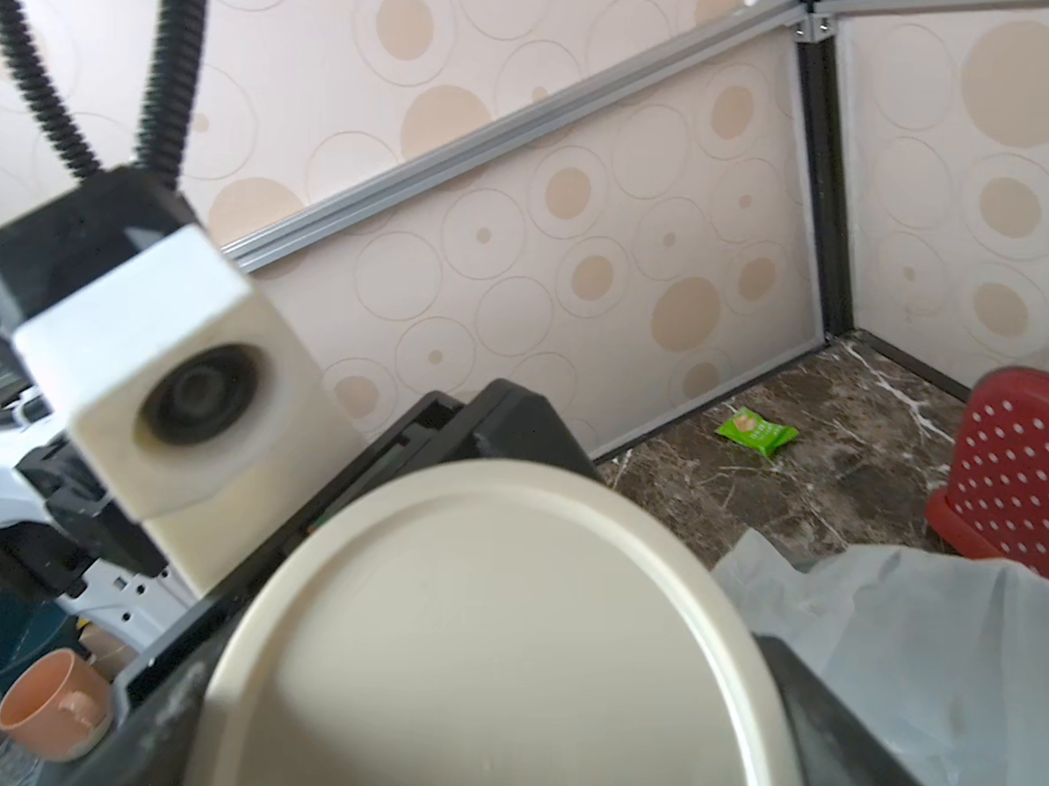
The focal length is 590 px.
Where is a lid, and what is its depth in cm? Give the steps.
Position in the image: (490, 686)
Edges: (220, 663), (763, 663)
Size in the image = 763 − 220 = 543 px
Real size ≈ 7.4 cm
Depth = focal length × real size ÷ size in the image = 590 × 7.4 ÷ 543 = 8.0 cm
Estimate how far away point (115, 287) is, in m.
0.088
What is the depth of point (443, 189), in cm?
66.8
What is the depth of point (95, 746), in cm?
71.2
